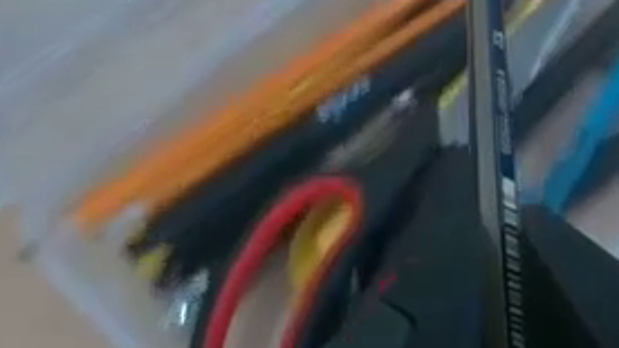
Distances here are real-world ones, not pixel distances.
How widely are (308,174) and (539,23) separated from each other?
0.336 ft

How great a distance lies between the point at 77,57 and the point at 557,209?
0.18 m

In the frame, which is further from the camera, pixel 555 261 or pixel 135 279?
pixel 135 279

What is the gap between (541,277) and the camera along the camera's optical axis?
0.08 metres

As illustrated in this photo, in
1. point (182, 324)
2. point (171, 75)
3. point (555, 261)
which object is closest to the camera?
point (555, 261)

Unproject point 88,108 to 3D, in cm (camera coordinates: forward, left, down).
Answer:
(26.6, 7.4, -2.3)

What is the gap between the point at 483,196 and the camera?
4.00 inches

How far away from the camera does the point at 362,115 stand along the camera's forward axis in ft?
0.76

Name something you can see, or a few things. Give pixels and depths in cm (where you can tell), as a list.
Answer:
- thin dark pencil (481,5)
- blue pen (613,95): 22.9 cm

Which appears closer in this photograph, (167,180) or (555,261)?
(555,261)

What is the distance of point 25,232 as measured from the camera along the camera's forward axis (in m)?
0.25

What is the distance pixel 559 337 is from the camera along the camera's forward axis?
77mm

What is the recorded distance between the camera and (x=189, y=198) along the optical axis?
22.6 centimetres

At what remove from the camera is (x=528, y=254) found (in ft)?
0.29

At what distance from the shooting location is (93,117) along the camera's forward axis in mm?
263

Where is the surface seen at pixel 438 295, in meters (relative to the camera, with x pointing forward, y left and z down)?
(0.075, -0.014, 0.013)

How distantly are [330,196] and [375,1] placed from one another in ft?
0.29

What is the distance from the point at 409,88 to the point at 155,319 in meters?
0.10
